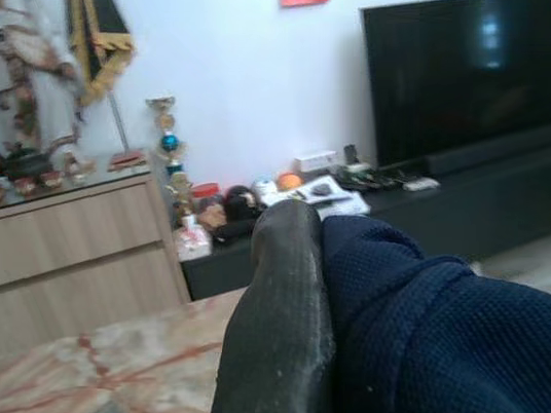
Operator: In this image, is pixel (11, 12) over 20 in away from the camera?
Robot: Yes
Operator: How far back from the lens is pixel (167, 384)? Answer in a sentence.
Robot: From the lens, pixel (167, 384) is about 46.0 cm away.
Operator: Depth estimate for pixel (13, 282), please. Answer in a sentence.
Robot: In camera coordinates, pixel (13, 282) has a depth of 92.0 cm.
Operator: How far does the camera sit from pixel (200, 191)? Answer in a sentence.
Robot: The distance from the camera to pixel (200, 191) is 135.6 cm.
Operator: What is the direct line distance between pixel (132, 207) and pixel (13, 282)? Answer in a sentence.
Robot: The real-world distance between pixel (132, 207) and pixel (13, 282) is approximately 30.0 cm.
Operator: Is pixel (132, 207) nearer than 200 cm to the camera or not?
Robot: Yes
